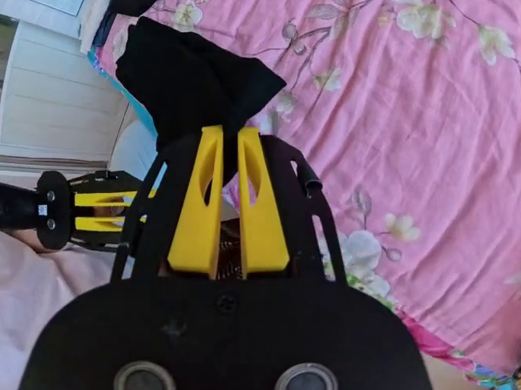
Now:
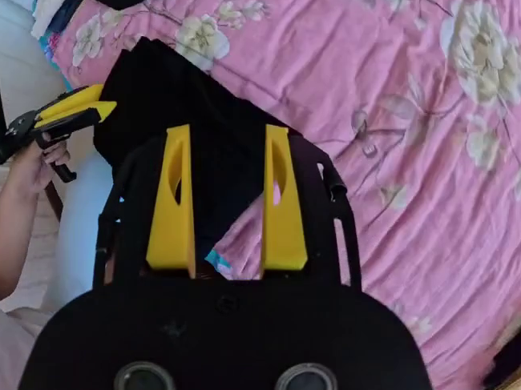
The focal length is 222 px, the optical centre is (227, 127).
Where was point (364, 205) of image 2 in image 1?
[303, 93]
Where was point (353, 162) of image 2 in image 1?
[288, 62]
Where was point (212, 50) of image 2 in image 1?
[192, 20]
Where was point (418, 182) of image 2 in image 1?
[351, 63]
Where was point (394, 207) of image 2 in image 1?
[329, 88]
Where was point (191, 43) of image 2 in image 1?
[181, 21]
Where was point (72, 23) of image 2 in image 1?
[110, 36]
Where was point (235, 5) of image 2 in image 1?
out of view
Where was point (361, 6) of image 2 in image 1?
out of view
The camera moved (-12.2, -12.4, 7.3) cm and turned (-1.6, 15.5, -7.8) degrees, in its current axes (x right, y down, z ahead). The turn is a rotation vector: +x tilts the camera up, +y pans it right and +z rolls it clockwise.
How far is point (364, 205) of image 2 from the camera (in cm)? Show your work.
Match in image 1: (303, 93)
Lens distortion: too large to triangulate
Depth by eye ≈ 20.3 cm
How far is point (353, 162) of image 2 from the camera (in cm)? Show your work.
Match in image 1: (288, 62)
Lens distortion: too large to triangulate
Depth by eye ≈ 21.5 cm
